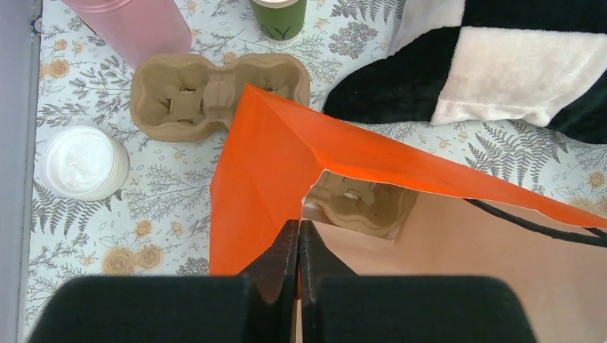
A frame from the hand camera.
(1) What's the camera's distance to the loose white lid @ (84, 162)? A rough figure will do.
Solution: about 17 inches
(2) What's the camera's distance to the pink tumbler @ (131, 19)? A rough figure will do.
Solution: about 15 inches
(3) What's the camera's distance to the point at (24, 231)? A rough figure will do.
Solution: about 18 inches
